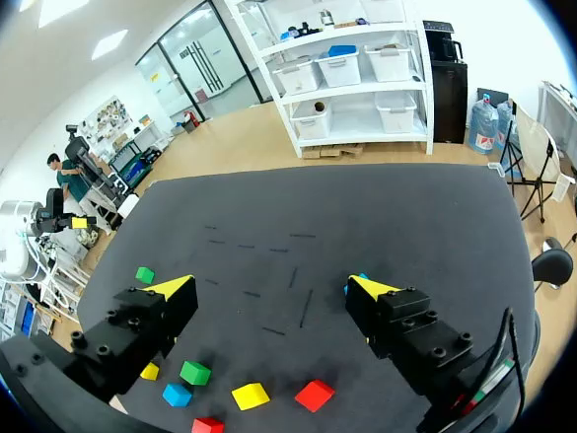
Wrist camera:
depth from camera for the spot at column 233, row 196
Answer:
about 49 cm
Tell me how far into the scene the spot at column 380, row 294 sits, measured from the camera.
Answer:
about 8 cm
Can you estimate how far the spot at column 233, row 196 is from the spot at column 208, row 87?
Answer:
about 368 cm
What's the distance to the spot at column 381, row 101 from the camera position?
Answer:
about 128 cm
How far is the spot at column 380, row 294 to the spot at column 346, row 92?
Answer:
about 140 cm
